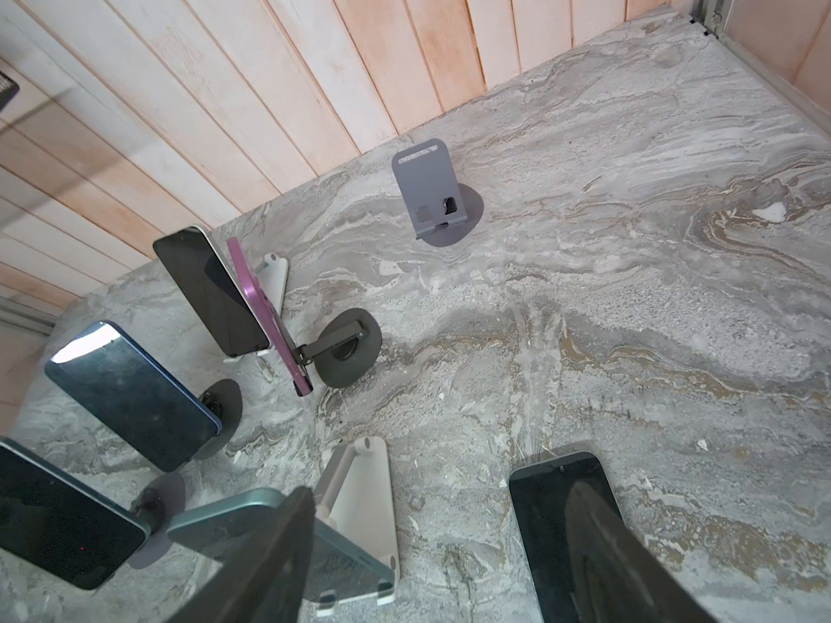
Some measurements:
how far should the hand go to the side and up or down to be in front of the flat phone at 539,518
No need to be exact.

right 0.07m, down 0.15m

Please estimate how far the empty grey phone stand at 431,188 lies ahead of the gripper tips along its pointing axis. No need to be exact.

0.30m

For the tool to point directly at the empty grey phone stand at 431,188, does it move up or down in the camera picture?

up

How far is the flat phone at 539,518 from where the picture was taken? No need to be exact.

0.25m

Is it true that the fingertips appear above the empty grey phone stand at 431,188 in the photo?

no

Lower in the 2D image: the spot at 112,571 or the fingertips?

the spot at 112,571

